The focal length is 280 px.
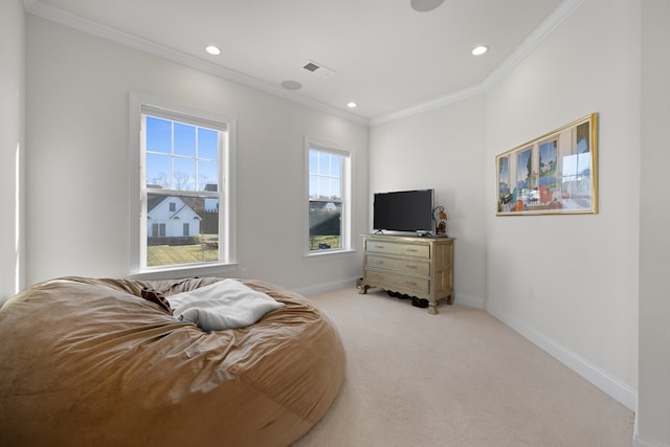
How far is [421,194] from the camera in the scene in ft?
12.5

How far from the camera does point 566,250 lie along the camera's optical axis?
2.19m

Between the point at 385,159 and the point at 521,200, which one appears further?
the point at 385,159

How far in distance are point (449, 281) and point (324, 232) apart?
1926mm

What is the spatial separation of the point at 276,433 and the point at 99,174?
2572mm

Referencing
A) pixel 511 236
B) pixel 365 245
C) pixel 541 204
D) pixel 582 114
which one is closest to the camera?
pixel 582 114

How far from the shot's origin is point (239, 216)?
10.9ft

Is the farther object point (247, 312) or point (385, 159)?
point (385, 159)

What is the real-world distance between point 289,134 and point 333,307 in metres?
2.34

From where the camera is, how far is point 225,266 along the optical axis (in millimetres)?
3223

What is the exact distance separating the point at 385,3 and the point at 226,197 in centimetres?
243

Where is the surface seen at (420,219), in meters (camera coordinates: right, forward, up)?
(1.15, 3.79, 0.06)

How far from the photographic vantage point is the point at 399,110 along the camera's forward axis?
4.33 meters

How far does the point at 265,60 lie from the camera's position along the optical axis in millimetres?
2982

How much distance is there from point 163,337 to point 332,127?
3.69 meters

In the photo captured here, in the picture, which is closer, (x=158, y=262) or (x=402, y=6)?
(x=402, y=6)

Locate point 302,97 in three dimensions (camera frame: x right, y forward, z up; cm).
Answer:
(-45, 386, 172)

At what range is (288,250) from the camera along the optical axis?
3787 millimetres

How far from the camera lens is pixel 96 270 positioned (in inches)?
97.0

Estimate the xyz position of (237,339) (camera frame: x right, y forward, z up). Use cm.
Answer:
(-52, 148, -61)

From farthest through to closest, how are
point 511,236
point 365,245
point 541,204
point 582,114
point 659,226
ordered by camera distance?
point 365,245 > point 511,236 > point 541,204 > point 582,114 > point 659,226

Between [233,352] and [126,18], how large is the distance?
9.36ft

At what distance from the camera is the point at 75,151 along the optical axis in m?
2.37
